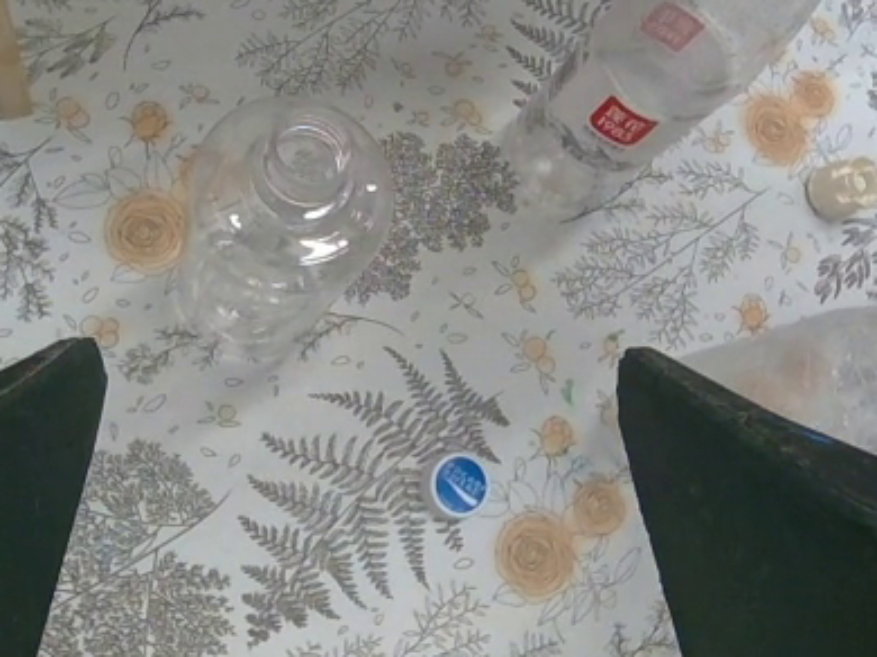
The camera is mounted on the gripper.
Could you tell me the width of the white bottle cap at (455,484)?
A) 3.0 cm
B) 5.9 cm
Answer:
A) 3.0 cm
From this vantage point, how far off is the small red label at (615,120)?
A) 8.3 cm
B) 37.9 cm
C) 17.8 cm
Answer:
B) 37.9 cm
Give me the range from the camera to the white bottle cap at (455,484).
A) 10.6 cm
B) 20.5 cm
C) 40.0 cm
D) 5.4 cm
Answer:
C) 40.0 cm
